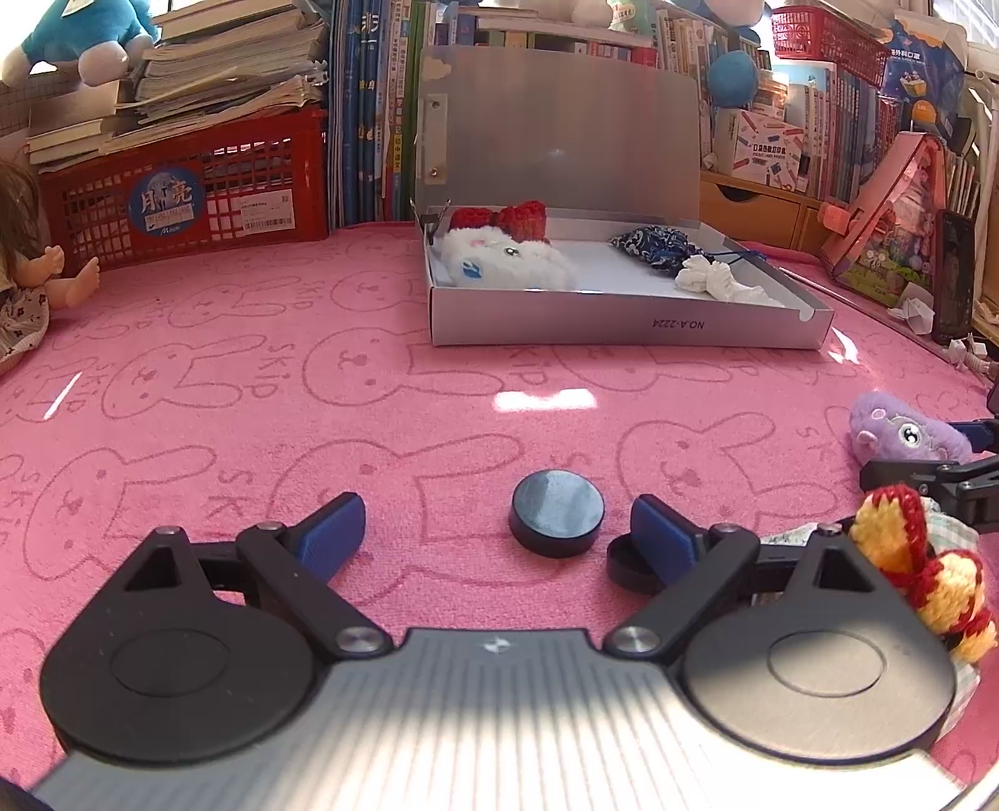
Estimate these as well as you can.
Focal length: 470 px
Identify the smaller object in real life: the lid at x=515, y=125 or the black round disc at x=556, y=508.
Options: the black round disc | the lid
the black round disc
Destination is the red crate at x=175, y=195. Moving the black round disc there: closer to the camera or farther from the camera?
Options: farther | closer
farther
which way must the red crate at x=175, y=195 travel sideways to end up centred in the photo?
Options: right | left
right
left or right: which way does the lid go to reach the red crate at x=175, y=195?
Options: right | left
left
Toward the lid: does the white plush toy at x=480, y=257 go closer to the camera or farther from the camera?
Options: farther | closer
farther
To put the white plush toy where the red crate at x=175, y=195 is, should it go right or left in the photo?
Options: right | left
left
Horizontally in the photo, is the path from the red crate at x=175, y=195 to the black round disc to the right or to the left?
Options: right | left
right
